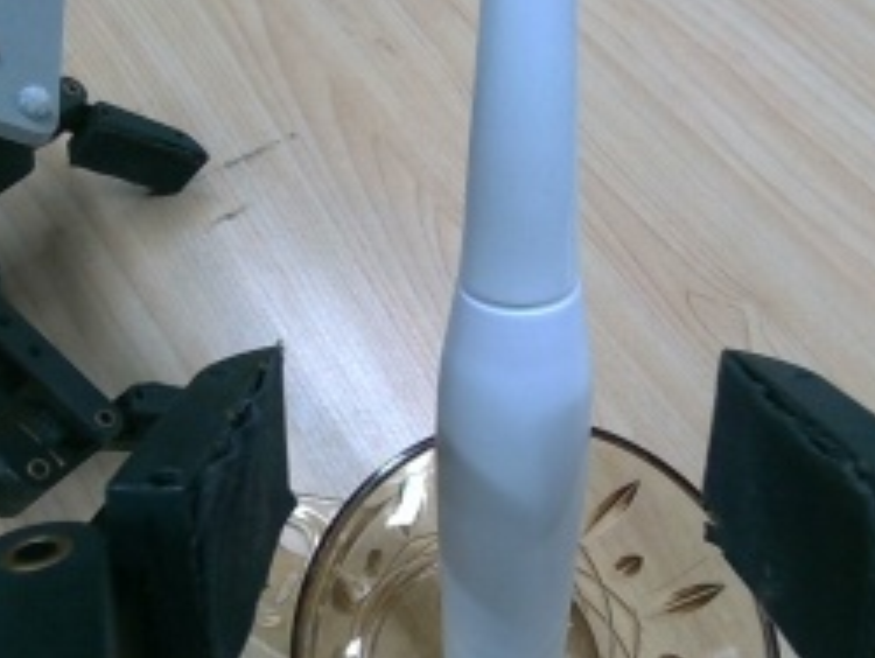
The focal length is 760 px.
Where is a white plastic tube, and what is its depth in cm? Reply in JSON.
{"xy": [512, 365], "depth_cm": 8.2}
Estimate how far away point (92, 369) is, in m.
0.247
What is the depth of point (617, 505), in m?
0.155
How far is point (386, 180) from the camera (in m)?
0.280
